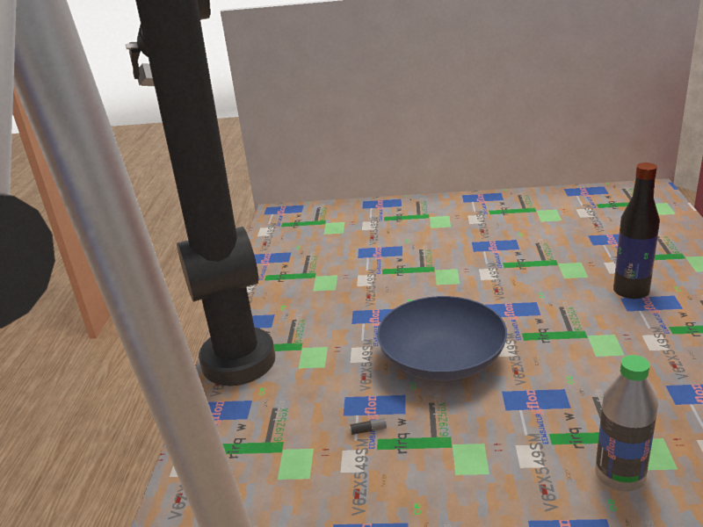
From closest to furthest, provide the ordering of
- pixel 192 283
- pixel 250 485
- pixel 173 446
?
pixel 173 446 < pixel 250 485 < pixel 192 283

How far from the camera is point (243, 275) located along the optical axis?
1017 millimetres

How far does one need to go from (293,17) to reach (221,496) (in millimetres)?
1115

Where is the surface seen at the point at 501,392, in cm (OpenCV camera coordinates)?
(21.9, 18.8, 101.7)

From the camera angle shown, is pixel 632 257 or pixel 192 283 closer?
pixel 192 283

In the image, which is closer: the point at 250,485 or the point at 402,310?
the point at 250,485

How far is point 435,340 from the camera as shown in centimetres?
113.4

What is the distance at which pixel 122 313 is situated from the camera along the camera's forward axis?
489 mm

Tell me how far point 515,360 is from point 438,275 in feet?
0.94

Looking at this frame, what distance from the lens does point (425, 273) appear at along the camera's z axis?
132.7 centimetres

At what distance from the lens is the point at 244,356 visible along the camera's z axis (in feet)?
3.58

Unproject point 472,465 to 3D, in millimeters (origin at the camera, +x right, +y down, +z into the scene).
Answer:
(156, 262, 900)

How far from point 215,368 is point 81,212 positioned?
2.168 ft

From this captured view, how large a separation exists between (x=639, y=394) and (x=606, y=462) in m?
0.11

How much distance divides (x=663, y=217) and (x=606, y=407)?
2.505 ft

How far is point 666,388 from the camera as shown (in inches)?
39.03

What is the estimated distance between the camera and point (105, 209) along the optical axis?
445 mm

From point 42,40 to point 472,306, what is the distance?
86.1cm

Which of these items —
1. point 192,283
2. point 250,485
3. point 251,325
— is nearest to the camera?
point 250,485

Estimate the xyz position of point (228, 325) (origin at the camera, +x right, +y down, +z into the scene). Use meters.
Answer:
(-0.187, 0.094, 1.057)

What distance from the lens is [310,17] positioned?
1.46 metres

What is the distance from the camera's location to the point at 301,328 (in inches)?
47.53

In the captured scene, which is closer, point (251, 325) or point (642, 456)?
point (642, 456)
